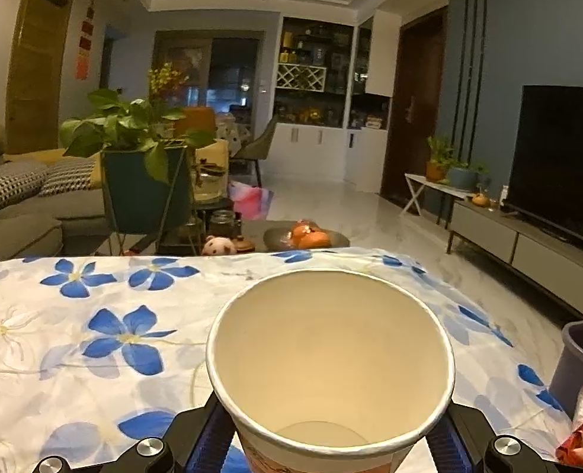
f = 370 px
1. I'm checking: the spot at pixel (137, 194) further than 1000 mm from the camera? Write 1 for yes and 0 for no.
0
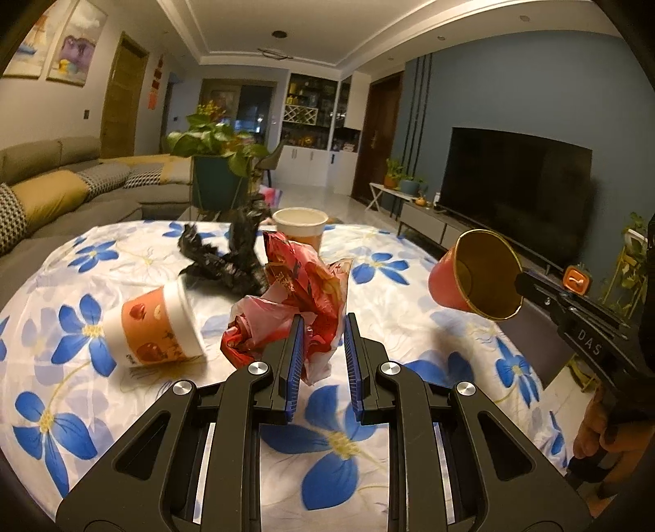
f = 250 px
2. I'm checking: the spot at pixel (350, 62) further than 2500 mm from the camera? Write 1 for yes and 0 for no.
1
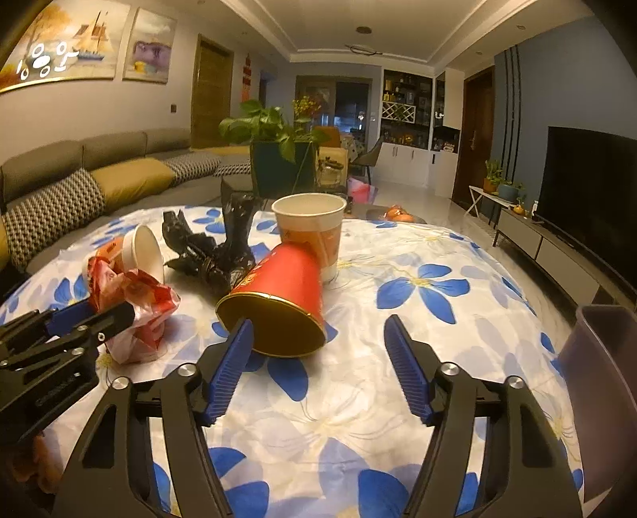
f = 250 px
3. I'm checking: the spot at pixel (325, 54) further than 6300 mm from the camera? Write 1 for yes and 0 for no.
0
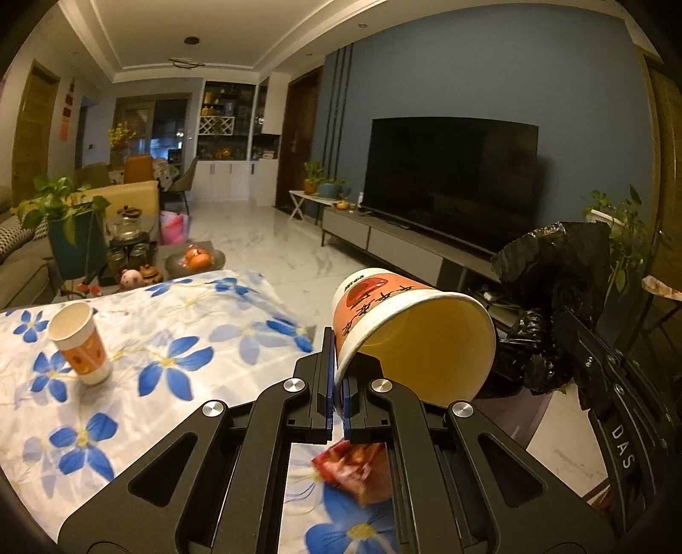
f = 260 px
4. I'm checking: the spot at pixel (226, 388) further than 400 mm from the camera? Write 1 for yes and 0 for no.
0
